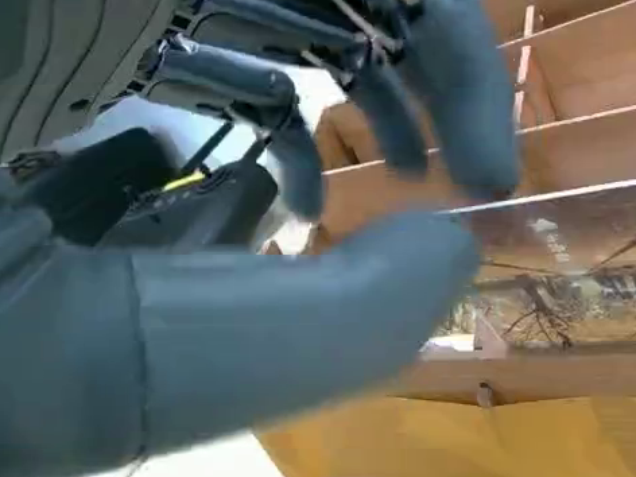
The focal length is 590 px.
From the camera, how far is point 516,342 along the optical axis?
14.3 centimetres

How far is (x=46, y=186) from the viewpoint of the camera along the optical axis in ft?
2.440

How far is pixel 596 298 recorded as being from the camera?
11.5cm

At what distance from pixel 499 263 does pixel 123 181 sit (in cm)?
74.1

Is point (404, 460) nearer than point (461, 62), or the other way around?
point (461, 62)

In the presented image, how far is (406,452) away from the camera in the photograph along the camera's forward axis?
0.189 metres

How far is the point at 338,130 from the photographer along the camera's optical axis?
27.5cm

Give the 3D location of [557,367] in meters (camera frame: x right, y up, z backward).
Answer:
(0.059, -0.032, -0.138)

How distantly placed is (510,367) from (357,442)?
73mm

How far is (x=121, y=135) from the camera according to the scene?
0.835m

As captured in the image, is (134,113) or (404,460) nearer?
(404,460)

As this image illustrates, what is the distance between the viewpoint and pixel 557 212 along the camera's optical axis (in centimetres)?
9.8

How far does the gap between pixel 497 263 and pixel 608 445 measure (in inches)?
2.67

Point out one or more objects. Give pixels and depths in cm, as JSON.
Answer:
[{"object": "picture card", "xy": [601, 267], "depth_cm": 10.6}]

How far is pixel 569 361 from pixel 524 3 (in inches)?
6.31

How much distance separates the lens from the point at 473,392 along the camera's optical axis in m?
0.159

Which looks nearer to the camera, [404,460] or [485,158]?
[485,158]

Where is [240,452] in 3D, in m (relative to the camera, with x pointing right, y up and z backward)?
(-0.034, -0.098, -0.282)
